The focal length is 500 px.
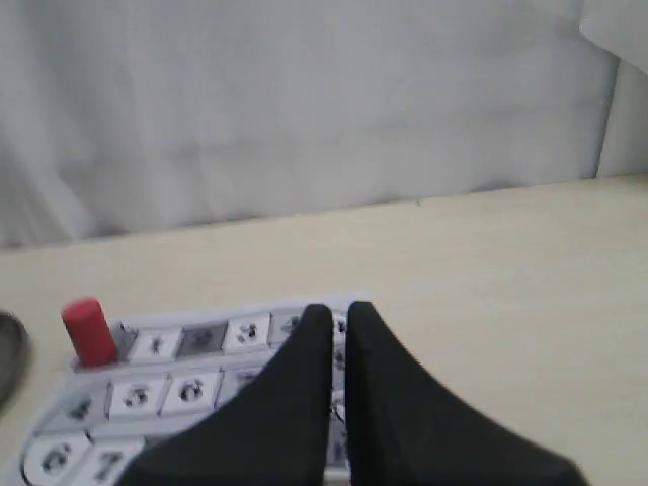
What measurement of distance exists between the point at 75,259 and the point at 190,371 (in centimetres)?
33.1

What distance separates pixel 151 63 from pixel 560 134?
560mm

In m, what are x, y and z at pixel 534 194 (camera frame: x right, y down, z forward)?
(0.297, -0.039, 0.707)

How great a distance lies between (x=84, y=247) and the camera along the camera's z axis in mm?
719

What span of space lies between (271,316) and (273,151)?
0.884 feet

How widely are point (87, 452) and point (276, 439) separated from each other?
1.317 feet

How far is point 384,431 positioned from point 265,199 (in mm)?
674

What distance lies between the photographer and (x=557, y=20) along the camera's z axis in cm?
63.8

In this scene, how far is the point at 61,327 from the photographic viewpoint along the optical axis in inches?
21.51

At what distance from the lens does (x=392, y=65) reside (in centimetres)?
65.4

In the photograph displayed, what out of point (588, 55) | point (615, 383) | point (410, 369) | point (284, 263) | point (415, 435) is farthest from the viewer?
point (588, 55)

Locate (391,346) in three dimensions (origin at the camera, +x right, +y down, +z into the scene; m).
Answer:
(0.013, 0.023, 0.093)

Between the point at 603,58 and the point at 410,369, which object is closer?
the point at 410,369

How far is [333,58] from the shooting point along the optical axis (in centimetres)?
64.7

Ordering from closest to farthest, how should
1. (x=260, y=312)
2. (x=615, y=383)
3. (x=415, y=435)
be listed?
(x=415, y=435) → (x=615, y=383) → (x=260, y=312)

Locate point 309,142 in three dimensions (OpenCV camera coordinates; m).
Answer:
(-0.019, -0.112, 0.694)

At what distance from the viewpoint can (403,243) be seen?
24.37 inches

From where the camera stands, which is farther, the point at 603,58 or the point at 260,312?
the point at 603,58

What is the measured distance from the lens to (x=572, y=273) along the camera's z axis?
521 mm

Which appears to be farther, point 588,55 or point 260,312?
point 588,55

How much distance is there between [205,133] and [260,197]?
12.0 cm

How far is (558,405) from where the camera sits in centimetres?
37.2

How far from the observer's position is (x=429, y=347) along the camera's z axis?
444mm
